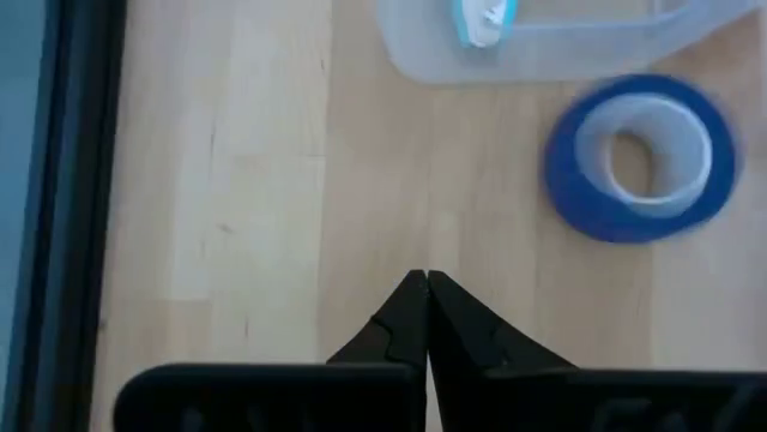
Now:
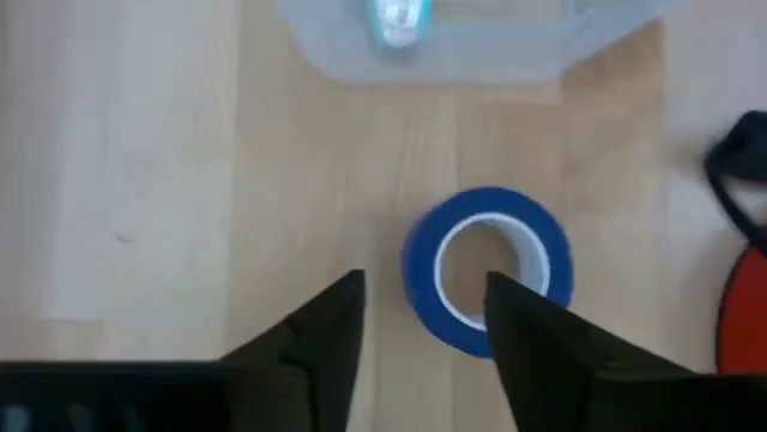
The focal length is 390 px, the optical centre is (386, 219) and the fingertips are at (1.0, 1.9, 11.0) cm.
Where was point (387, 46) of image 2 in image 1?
[471, 46]
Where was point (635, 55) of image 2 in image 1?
[731, 48]
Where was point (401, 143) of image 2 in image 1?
[484, 140]
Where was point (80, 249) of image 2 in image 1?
[191, 237]
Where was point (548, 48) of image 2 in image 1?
[636, 41]
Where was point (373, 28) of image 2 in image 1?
[458, 28]
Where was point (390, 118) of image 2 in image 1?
[472, 116]
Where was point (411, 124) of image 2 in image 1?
[493, 121]
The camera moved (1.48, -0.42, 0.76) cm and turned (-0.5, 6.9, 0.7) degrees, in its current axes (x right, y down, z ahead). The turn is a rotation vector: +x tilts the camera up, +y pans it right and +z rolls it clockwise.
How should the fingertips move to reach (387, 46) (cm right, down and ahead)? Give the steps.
Match in image 1: (471, 46)
Lens distortion: small
Without the rotation = (471, 46) rotated by (0.5, -6.9, -0.7) degrees = (421, 44)
Parallax in x = 421 - 387 = 34 px
Pixels from centre = 421 - 386 = 35 px
Depth = (focal length * move right - pixels from centre * move ahead) / parallax = (390 * 1.48 - 35 * 0.76) / 34 = (577.2 - 26.6) / 34 = 550.6 / 34 = 16.2 cm
Right of the camera = (x - centre x) * depth / focal length = (387 - 386) * 16.2 / 390 = 0.0 cm
Down from the camera = (y - centre y) * depth / focal length = (46 - 219) * 16.2 / 390 = -7.2 cm
Offset = (right, down, depth) - fingertips = (0.0, -7.2, 16.2) - (1.0, 1.9, 11.0) = (-1.0, -9.1, 5.2) cm
Is that point where the fingertips would close? no
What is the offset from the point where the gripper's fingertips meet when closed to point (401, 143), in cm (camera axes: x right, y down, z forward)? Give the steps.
Match in image 1: (484, 140)
Lens distortion: small
Without the rotation = (484, 140) rotated by (0.5, -6.9, -0.7) degrees = (434, 137)
Parallax in x = 434 - 401 = 33 px
Pixels from centre = 434 - 386 = 48 px
Depth = (focal length * move right - pixels from centre * move ahead) / parallax = (390 * 1.48 - 48 * 0.76) / 33 = (577.2 - 36.48) / 33 = 540.72 / 33 = 16.4 cm
Right of the camera = (x - centre x) * depth / focal length = (401 - 386) * 16.4 / 390 = 0.6 cm
Down from the camera = (y - centre y) * depth / focal length = (143 - 219) * 16.4 / 390 = -3.2 cm
Offset = (right, down, depth) - fingertips = (0.6, -3.2, 16.4) - (1.0, 1.9, 11.0) = (-0.4, -5.1, 5.4) cm
Is that point where the fingertips would close? no
